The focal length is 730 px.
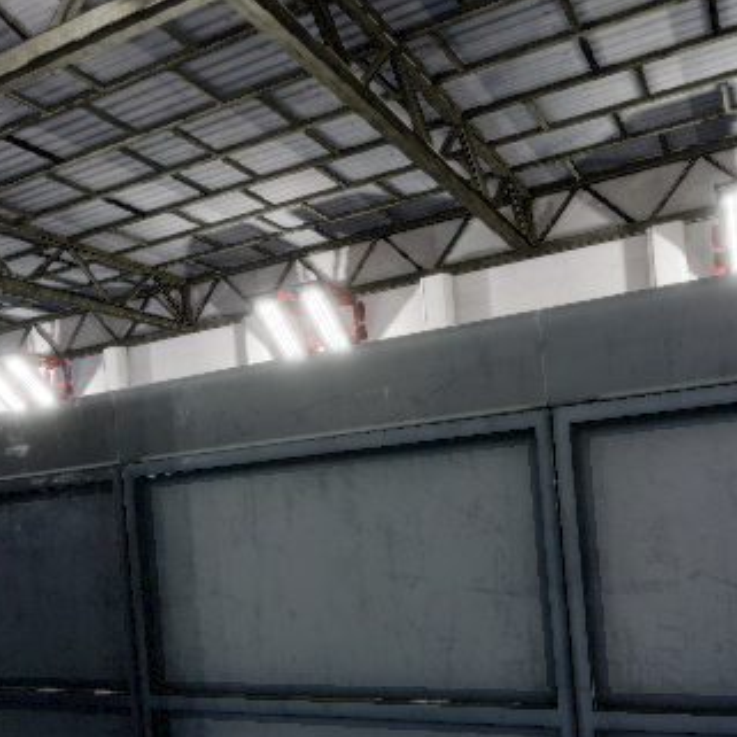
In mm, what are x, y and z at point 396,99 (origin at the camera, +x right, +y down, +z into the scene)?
(437, -3299, 10158)

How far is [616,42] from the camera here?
9.19 metres

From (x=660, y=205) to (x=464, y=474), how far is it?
10559 millimetres

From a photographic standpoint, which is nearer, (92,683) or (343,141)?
(92,683)

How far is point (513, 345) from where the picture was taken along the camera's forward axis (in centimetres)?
256

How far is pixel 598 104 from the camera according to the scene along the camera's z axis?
10.5 meters

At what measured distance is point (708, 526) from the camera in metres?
2.18

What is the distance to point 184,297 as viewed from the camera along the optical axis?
16662 mm

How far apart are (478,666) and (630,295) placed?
140 cm

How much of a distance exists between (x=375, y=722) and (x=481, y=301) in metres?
11.0

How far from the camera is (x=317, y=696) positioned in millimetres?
2830

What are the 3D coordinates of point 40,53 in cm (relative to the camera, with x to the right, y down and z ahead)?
(-274, -258, 734)

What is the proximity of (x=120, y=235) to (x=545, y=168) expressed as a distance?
24.4 feet

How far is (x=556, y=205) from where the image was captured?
12.8 meters

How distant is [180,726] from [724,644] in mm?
2353

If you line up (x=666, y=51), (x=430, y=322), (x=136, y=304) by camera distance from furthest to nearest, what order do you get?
(x=136, y=304) > (x=430, y=322) > (x=666, y=51)

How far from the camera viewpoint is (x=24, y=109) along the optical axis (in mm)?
10349

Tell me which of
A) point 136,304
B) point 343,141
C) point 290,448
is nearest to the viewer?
point 290,448

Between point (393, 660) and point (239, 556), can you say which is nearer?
point (393, 660)

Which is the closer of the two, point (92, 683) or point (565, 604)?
point (565, 604)

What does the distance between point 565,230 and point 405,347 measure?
34.7ft

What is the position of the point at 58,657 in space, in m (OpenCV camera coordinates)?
(-1.49, 1.42, 3.59)

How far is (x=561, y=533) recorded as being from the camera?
7.80ft
